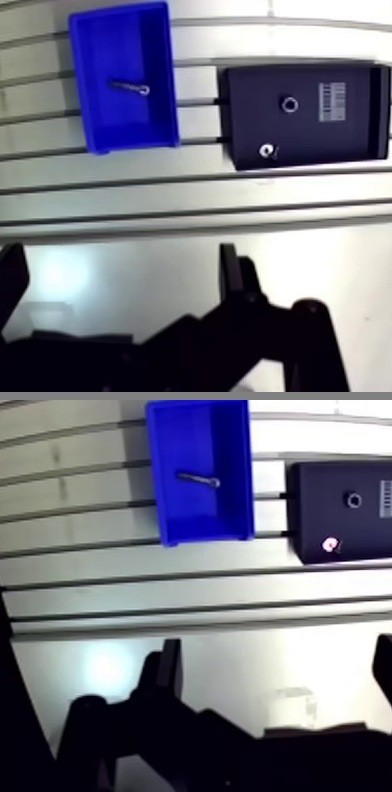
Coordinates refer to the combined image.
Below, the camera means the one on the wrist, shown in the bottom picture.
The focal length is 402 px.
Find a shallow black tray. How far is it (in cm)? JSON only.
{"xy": [378, 530], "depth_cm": 49.4}
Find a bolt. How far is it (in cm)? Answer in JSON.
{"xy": [198, 477], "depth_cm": 45.2}
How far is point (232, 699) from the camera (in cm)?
60.0
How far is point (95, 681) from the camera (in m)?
0.575
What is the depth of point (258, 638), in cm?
55.4
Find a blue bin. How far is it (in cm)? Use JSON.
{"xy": [185, 523], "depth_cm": 47.6}
